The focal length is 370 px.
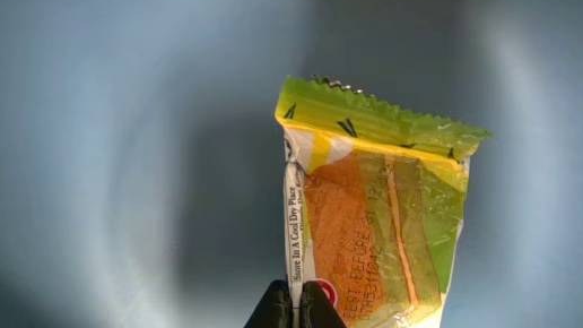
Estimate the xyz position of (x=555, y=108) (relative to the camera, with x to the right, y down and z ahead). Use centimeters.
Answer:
(9.4, -2.0, 13.0)

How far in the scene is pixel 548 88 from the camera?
5.12 inches

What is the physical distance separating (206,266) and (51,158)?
0.055m

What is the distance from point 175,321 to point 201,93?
0.231ft

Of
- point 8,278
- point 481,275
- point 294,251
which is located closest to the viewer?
point 294,251

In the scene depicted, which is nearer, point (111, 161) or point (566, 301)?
point (111, 161)

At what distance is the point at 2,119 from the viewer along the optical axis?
0.104 m

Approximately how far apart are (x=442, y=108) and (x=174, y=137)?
0.088 metres

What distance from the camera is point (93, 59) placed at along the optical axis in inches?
4.23

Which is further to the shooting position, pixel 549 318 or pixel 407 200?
pixel 549 318

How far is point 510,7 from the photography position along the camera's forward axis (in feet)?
0.414

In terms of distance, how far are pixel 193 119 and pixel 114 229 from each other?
4.0 centimetres

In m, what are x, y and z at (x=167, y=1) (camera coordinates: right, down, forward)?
(-0.037, -0.049, 0.111)

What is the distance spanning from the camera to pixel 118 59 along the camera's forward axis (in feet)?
0.356

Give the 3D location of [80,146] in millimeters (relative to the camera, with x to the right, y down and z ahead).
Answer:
(-62, -5, 107)

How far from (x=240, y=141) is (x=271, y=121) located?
1.2cm

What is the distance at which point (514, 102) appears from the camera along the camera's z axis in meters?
0.128

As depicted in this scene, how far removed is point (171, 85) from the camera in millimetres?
111

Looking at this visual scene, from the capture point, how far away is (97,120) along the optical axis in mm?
108

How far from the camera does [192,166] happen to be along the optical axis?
11.2 centimetres

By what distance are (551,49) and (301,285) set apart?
0.122 meters

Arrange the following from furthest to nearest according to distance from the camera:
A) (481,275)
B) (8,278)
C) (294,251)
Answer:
(481,275) > (8,278) > (294,251)

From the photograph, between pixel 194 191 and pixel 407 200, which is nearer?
pixel 407 200
